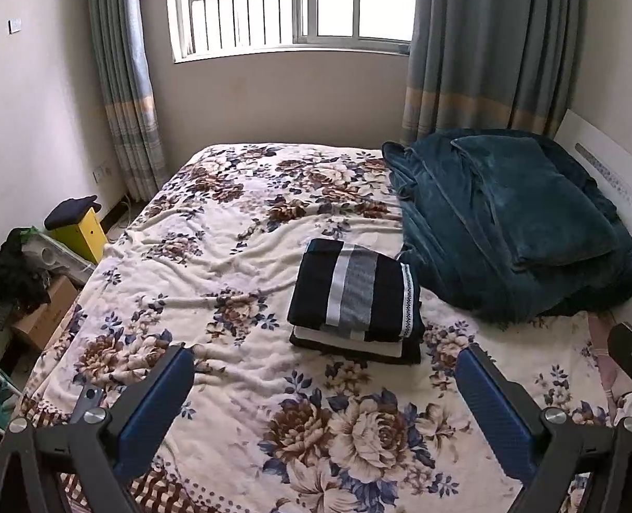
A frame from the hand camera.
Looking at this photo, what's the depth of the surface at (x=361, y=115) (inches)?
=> 52.9 inches
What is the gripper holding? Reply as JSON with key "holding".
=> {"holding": null}
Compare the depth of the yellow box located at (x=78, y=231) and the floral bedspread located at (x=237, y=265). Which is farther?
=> The yellow box
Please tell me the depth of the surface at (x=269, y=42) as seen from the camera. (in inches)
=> 50.8 inches
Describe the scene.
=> A bed stands in a bedroom beneath a window with grey curtains on both sides. Folded fabric and a heap of dark teal bedding lie on it, and assorted items are piled by the wall on the left. Two dark gripper arms with blue pads reach in from the bottom of the view.
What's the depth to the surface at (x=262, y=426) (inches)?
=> 18.8 inches
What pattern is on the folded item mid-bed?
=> Black, grey and white stripes
